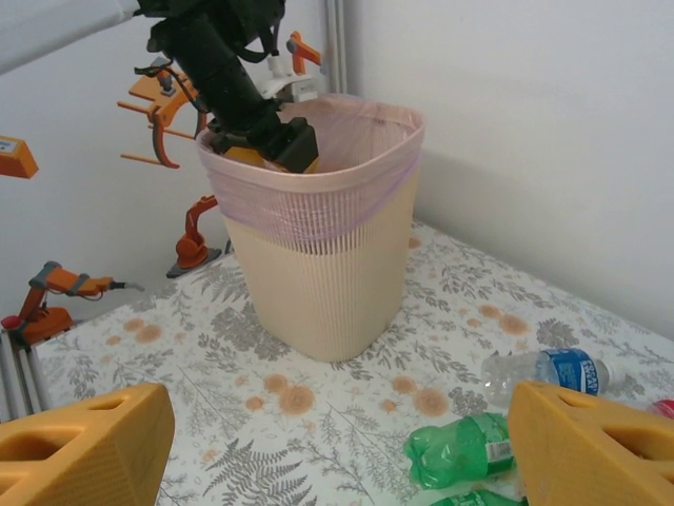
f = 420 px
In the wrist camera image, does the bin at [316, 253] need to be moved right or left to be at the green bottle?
Right.

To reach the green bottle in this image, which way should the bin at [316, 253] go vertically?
Down.

